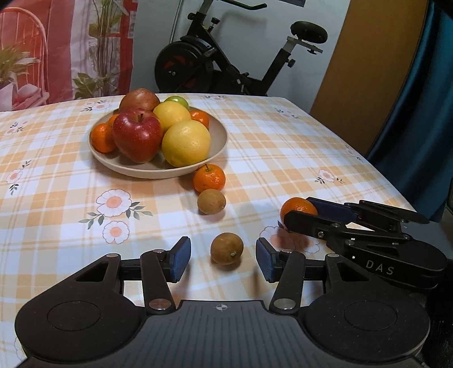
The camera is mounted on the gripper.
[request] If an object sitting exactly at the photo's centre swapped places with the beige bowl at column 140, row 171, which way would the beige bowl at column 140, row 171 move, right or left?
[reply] Right.
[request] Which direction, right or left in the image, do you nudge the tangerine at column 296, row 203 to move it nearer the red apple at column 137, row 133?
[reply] Left.
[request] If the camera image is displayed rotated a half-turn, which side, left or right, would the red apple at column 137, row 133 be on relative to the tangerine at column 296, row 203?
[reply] Right.
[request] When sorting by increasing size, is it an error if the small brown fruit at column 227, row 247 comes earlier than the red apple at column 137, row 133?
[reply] No.
